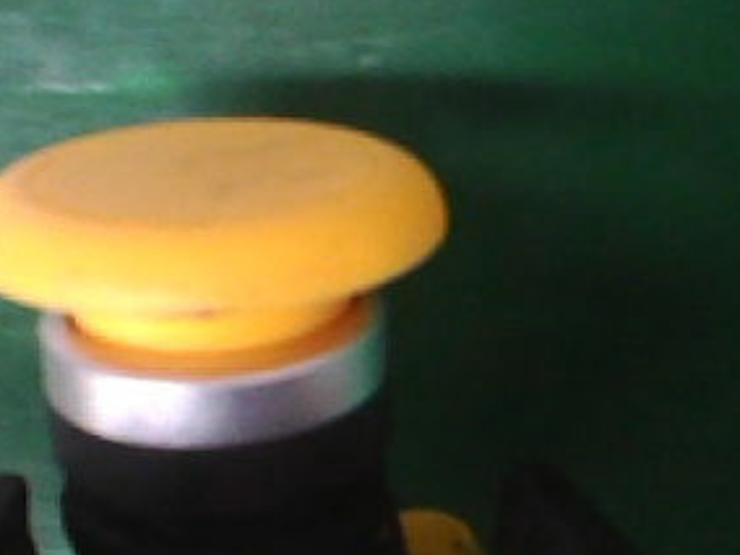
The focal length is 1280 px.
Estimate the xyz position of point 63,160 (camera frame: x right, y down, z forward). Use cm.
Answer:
(-2.6, -1.0, 10.5)

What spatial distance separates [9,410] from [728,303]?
83 millimetres

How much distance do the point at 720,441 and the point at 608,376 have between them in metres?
0.014

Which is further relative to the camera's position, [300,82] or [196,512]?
[300,82]

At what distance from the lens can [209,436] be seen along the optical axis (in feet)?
0.307

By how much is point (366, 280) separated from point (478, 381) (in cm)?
5.3

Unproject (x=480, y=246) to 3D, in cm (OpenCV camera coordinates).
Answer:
(1.2, -0.3, 14.2)

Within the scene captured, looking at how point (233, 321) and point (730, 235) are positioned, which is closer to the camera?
point (233, 321)

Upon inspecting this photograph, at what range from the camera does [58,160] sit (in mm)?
105

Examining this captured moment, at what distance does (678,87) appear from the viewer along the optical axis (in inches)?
5.30

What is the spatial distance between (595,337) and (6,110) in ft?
0.229

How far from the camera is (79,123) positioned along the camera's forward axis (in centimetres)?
13.9

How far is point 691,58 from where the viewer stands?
0.134 m

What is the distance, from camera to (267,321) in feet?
0.316

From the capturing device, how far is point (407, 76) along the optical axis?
0.445 ft

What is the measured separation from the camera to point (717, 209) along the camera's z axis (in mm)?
139

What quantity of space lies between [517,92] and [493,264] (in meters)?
0.019

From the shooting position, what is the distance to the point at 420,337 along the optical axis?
0.145 metres

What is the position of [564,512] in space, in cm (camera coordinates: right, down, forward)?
(1.6, 1.9, 10.6)

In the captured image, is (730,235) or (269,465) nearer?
(269,465)

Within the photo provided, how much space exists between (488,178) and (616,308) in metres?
0.020
